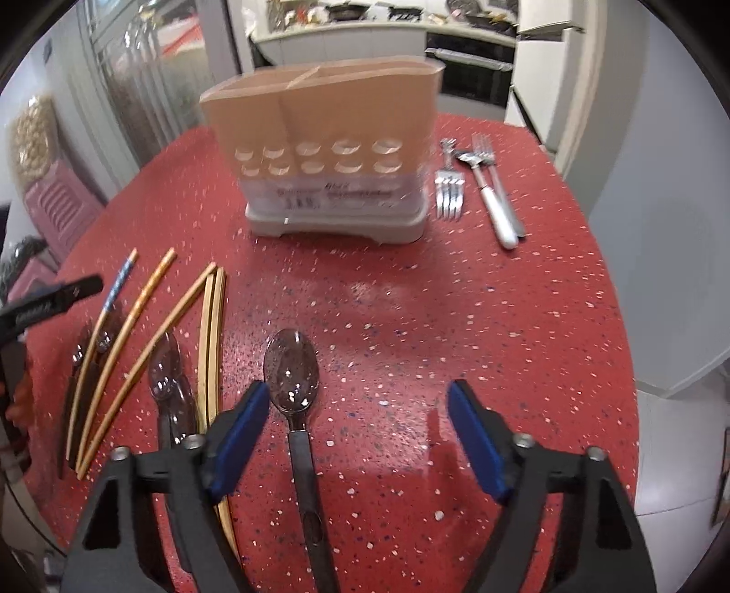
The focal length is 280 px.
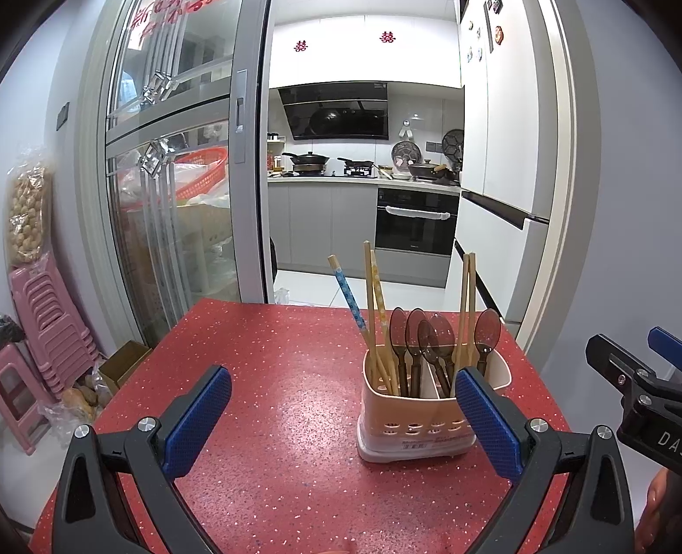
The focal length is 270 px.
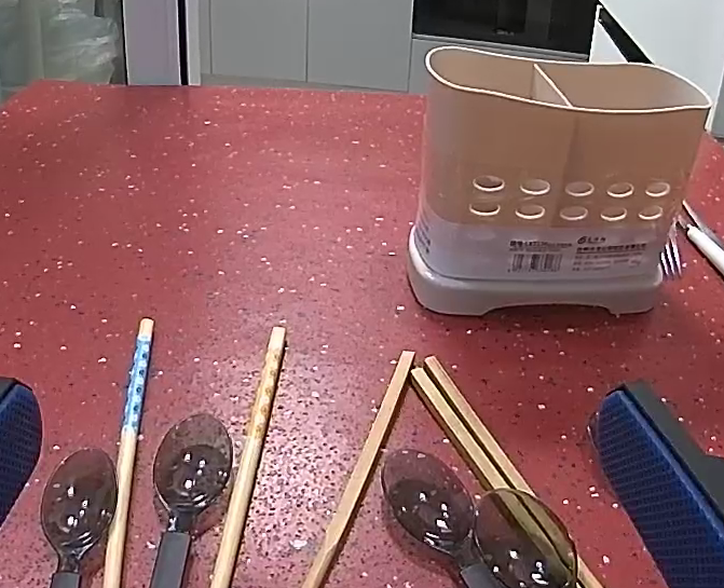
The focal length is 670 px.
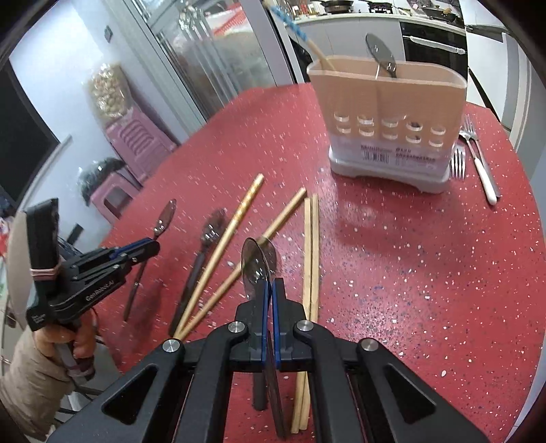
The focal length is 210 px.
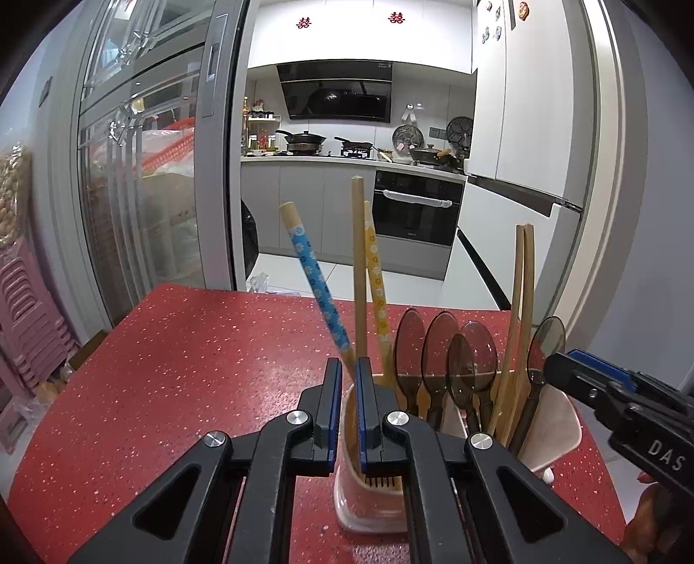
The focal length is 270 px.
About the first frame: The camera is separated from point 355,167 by 16.2 cm.
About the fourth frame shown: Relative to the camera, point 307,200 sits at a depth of 22.7 cm.
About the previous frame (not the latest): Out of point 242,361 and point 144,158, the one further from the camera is point 144,158.
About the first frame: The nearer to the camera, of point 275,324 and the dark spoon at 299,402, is the dark spoon at 299,402.
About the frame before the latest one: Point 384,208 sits 19.5 cm from the camera.
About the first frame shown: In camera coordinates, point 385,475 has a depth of 12.9 cm.
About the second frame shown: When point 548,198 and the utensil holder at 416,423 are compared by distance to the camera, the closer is the utensil holder at 416,423.
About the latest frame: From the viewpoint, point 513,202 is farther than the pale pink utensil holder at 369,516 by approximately 46.7 cm.
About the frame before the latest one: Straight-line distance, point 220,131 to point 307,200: 33.7 cm.
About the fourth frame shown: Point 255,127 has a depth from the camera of 39.2 cm.
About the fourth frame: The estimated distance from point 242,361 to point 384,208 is 19.9 cm.
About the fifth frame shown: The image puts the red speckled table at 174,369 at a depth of 29.6 cm.
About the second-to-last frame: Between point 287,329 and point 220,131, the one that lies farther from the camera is point 220,131.
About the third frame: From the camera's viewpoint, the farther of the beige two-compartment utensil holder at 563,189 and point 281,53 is point 281,53.
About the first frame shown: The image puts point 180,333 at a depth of 18.5 cm.
